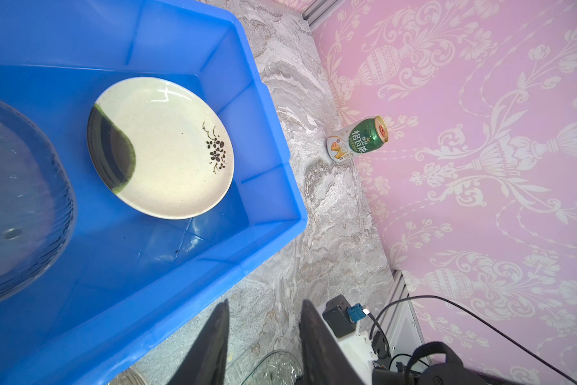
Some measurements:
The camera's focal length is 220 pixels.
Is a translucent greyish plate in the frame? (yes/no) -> Yes
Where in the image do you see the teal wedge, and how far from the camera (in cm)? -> I can't spot any teal wedge.
